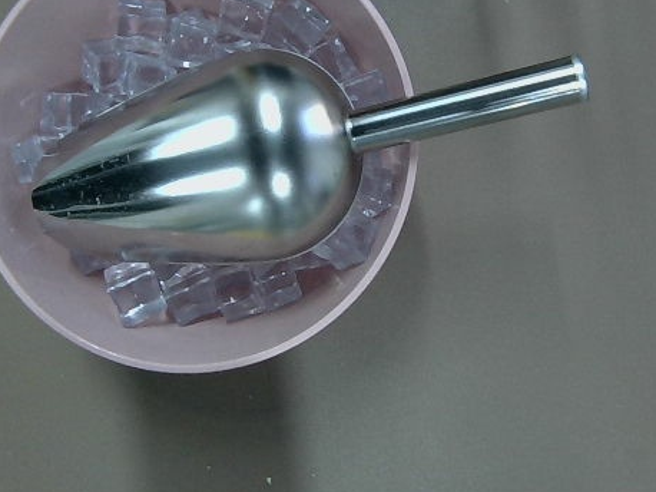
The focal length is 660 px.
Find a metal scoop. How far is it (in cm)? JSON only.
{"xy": [231, 162], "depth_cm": 27.4}
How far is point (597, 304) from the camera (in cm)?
37.1
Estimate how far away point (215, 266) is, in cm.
32.8
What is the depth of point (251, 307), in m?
0.332
